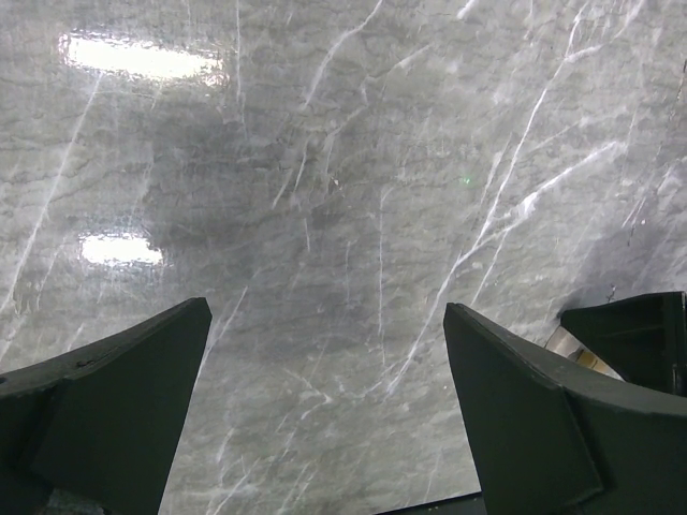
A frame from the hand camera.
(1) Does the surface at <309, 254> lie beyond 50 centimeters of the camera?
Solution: no
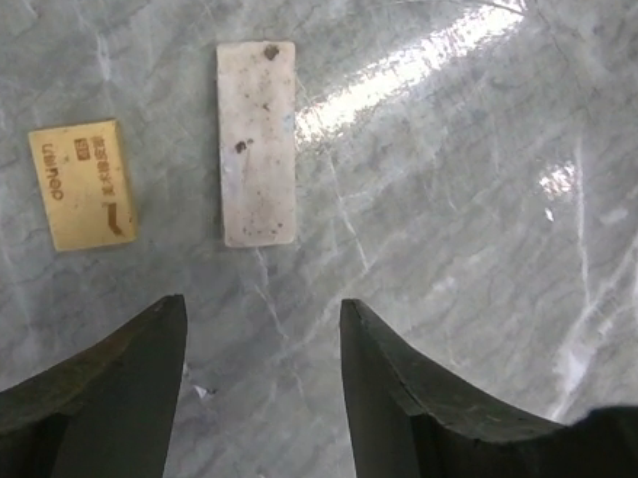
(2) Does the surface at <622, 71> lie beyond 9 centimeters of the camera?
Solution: yes
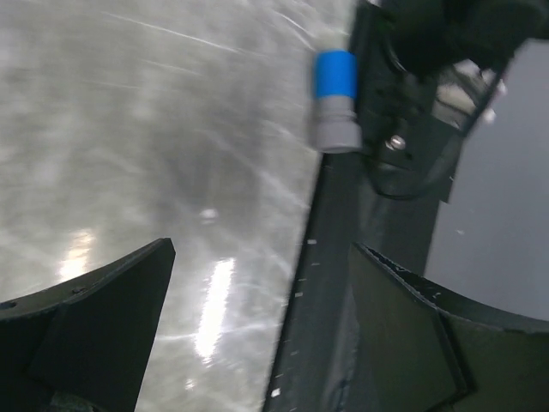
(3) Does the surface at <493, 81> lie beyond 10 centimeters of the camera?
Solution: yes
